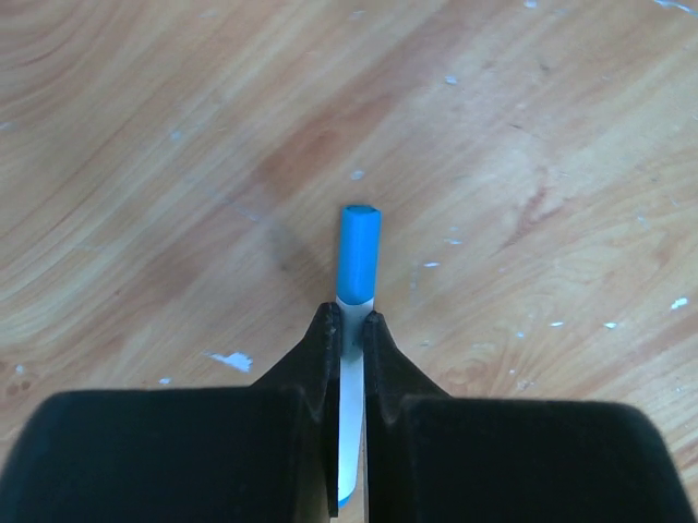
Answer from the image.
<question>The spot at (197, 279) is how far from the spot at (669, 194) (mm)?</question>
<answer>Estimated: 162 millimetres.</answer>
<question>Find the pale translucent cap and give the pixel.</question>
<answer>I don't see any pale translucent cap in this image.</answer>
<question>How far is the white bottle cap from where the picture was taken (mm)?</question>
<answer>I can't find the white bottle cap in this picture.</answer>
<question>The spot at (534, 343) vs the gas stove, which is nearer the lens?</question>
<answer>No gas stove in view, so I can't say.</answer>
